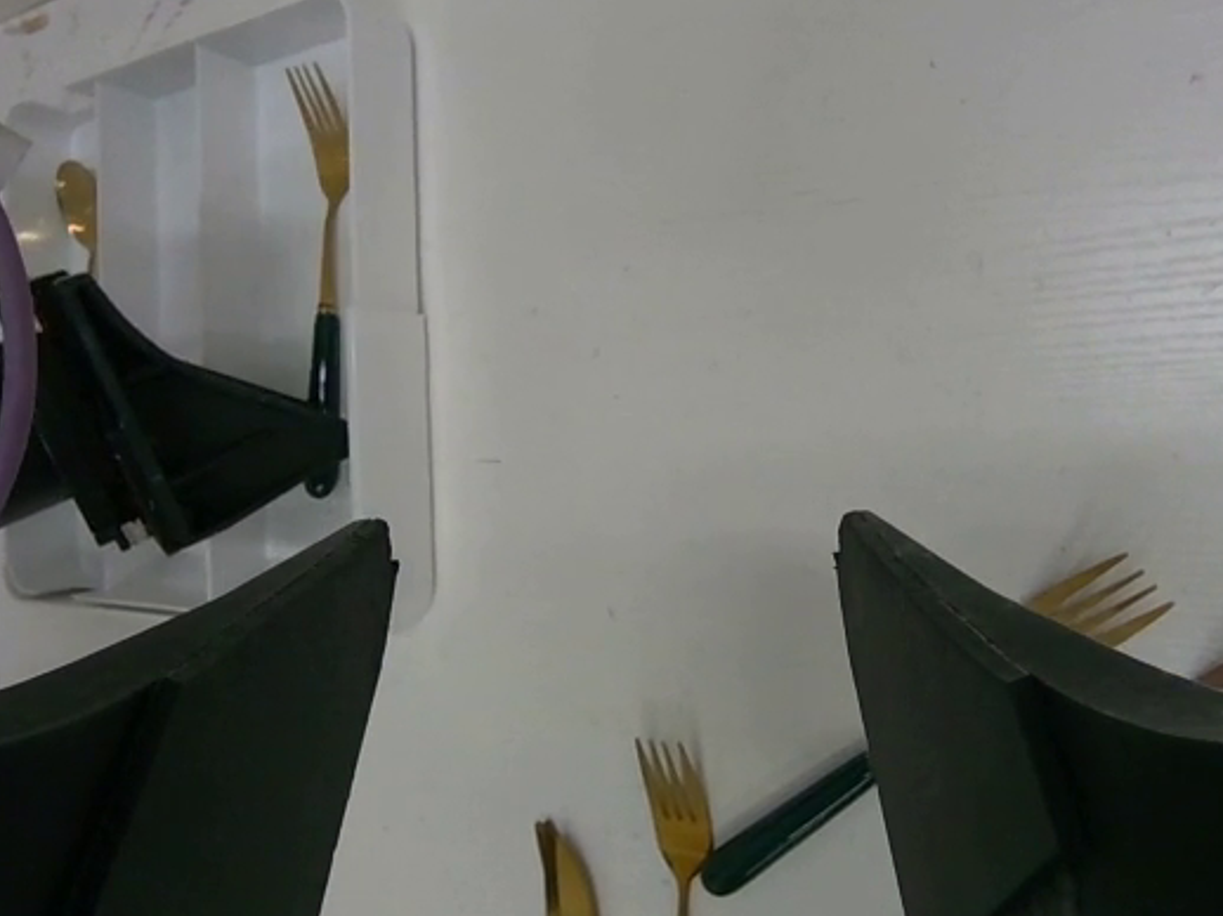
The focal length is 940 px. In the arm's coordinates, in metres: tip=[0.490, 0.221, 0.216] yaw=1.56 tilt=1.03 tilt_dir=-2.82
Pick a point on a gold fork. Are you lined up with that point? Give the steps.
Gold fork: at (1084, 610)
Spot straight below the gripper: (901, 506)
Error right in the picture ≈ 0.054 m
Error up in the picture ≈ -0.031 m
Picture right, in the arm's axes = (cos(yaw), sin(yaw)) = (cos(1.56), sin(1.56)) = (0.011, 1.000)
Picture up, in the arm's axes = (-sin(yaw), cos(yaw)) = (-1.000, 0.011)
Move = error right × picture right + error up × picture up = 0.054 × (0.011, 1.000) + (-0.031) × (-1.000, 0.011) = (0.032, 0.054) m
Goal = tip + move = (0.490, 0.221) + (0.032, 0.054) = (0.522, 0.275) m
Length of the move = √(0.032² + 0.054²) = 0.063 m
Lined up (within 0.02 m)? 0.063 ≥ 0.02, so no
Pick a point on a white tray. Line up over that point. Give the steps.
White tray: at (194, 138)
Spot straight below the gripper: (901, 506)
Error right in the picture ≈ -0.351 m
Error up in the picture ≈ 0.187 m
Picture right, in the arm's axes = (cos(yaw), sin(yaw)) = (cos(1.56), sin(1.56)) = (0.011, 1.000)
Picture up, in the arm's axes = (-sin(yaw), cos(yaw)) = (-1.000, 0.011)
Move = error right × picture right + error up × picture up = -0.351 × (0.011, 1.000) + 0.187 × (-1.000, 0.011) = (-0.191, -0.349) m
Goal = tip + move = (0.490, 0.221) + (-0.191, -0.349) = (0.299, -0.128) m
Length of the move = √((-0.191)² + (-0.349)²) = 0.398 m
Already lined up (within 0.02 m)? 0.398 ≥ 0.02, so no
